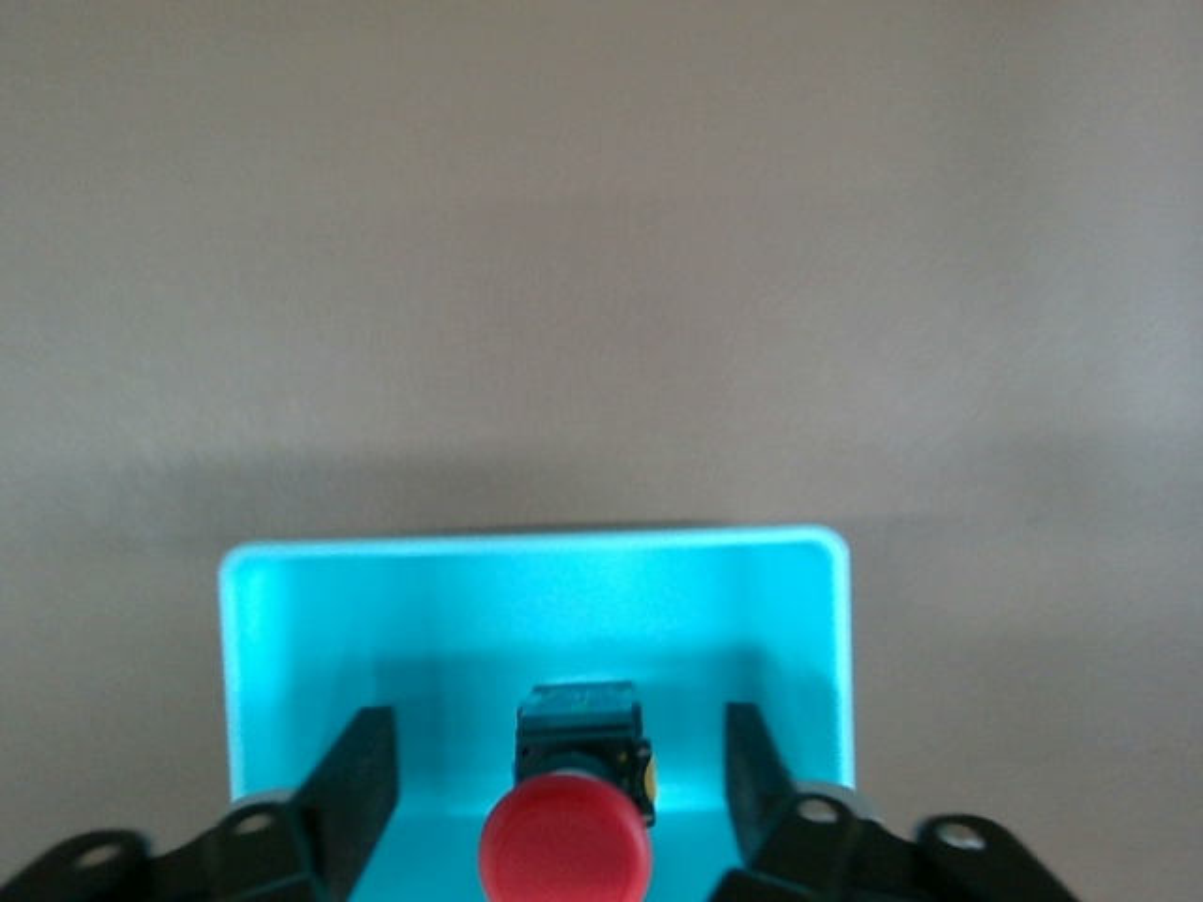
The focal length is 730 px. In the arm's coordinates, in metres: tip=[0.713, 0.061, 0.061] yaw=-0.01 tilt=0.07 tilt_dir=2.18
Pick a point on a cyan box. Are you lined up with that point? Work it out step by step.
Cyan box: pixel (536, 621)
Going straight down, the gripper lands at: (584, 647)
Gap right in the picture ≈ -0.015 m
Gap up in the picture ≈ 0.009 m
Picture right, in the arm's axes = (cos(yaw), sin(yaw)) = (cos(-0.01), sin(-0.01)) = (1.000, -0.010)
Picture up, in the arm's axes = (-sin(yaw), cos(yaw)) = (0.010, 1.000)
Move = gap right * picture right + gap up * picture up = -0.015 * (1.000, -0.010) + 0.009 * (0.010, 1.000) = (-0.015, 0.009) m
Goal = tip + move = (0.713, 0.061) + (-0.015, 0.009) = (0.698, 0.070) m
Length of the move = sqrt((-0.015)^2 + 0.009^2) = 0.017 m
Lined up (within 0.02 m)? 0.017 < 0.02, so yes
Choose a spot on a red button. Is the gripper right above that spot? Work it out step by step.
Red button: pixel (566, 842)
Going straight down, the gripper lands at: (584, 647)
Gap right in the picture ≈ 0.001 m
Gap up in the picture ≈ -0.017 m
Picture right, in the arm's axes = (cos(yaw), sin(yaw)) = (cos(-0.01), sin(-0.01)) = (1.000, -0.010)
Picture up, in the arm's axes = (-sin(yaw), cos(yaw)) = (0.010, 1.000)
Move = gap right * picture right + gap up * picture up = 0.001 * (1.000, -0.010) + (-0.017) * (0.010, 1.000) = (0.001, -0.017) m
Goal = tip + move = (0.713, 0.061) + (0.001, -0.017) = (0.714, 0.044) m
Length of the move = sqrt(0.001^2 + (-0.017)^2) = 0.017 m
Lined up (within 0.02 m)? 0.017 < 0.02, so yes
